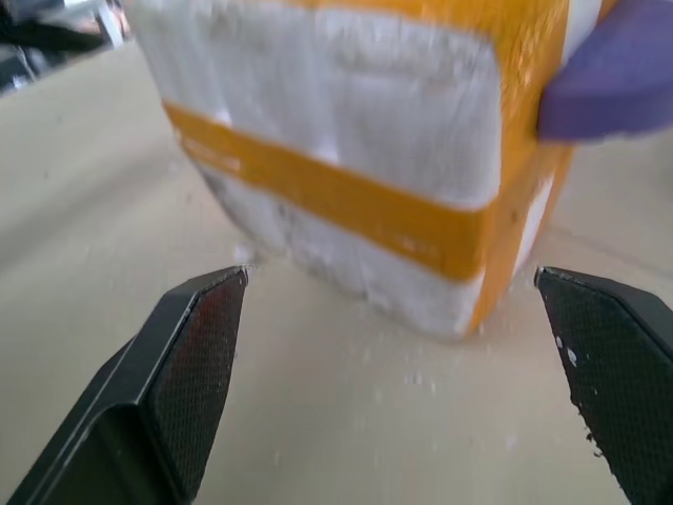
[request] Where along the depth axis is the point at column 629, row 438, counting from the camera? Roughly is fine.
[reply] Roughly 3 in.
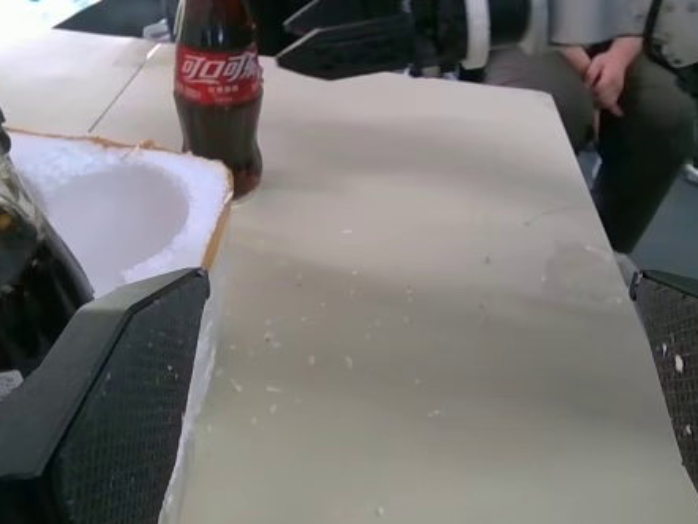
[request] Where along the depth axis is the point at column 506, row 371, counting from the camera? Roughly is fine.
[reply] Roughly 14 in.
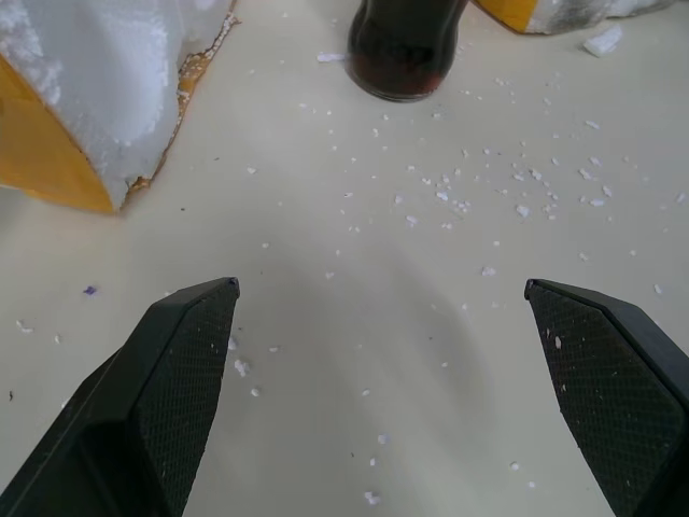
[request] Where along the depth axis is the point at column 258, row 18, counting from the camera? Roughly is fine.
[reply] Roughly 10 in.
